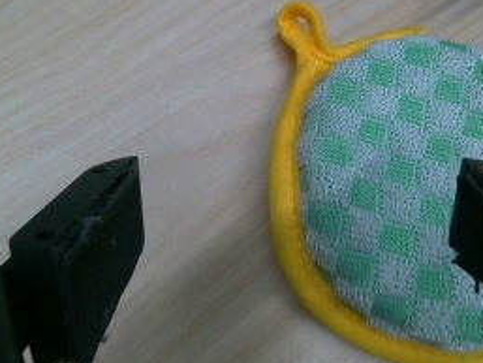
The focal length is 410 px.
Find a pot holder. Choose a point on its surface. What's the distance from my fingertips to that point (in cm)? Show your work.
Where the fingertips would meet: pixel (298, 183), depth ≈ 11.2 cm
Pot holder: pixel (406, 100), depth ≈ 14.1 cm
Ahead = object depth − fingertip depth = 14.1 − 11.2 = 2.9 cm
Right of the fingertips ≈ 4.0 cm
Down from the fingertips ≈ -2.7 cm
Straight-line distance = √(ahead² + right² + down²) = √(2.9² + 4.0² + (-2.7)²) = 5.6 cm
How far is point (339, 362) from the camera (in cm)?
13.9
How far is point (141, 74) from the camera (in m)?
0.159
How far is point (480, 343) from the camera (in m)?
0.122
